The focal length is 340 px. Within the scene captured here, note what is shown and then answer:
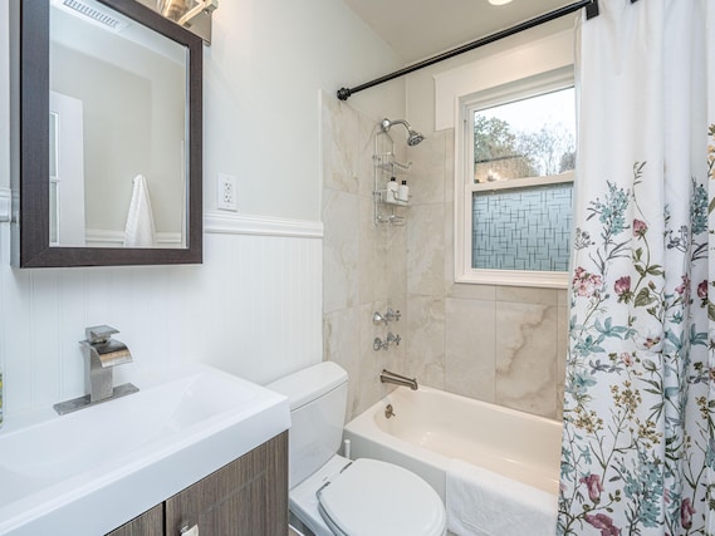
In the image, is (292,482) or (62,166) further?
(292,482)

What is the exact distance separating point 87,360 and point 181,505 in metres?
0.46

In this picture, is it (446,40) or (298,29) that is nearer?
(298,29)

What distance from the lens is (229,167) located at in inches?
46.0

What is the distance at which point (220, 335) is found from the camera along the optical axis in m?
1.15

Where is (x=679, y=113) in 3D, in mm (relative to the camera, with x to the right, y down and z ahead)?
(993, -479, 1104)

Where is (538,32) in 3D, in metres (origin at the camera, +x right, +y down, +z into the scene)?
(0.96, -1.26, 1.86)

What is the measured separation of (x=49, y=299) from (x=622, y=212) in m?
1.67

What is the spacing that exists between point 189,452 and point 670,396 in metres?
1.36

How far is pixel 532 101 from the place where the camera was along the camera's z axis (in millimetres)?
1990

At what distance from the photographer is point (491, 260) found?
82.8 inches

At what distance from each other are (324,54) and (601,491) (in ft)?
6.72

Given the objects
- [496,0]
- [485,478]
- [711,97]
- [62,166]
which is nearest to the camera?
[62,166]

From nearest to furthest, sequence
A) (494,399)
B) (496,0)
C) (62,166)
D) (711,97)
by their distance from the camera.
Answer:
(62,166) < (711,97) < (496,0) < (494,399)

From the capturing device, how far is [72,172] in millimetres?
776

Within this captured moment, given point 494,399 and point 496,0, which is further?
point 494,399

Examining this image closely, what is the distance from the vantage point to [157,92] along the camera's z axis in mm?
950

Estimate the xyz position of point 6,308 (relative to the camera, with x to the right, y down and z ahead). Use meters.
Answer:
(-0.78, 0.09, 0.72)

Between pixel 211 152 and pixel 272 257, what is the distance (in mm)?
437

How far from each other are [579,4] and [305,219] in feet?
4.03

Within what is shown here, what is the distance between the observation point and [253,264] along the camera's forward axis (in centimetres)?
126

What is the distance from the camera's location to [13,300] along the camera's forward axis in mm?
723

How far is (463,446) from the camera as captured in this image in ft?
6.67
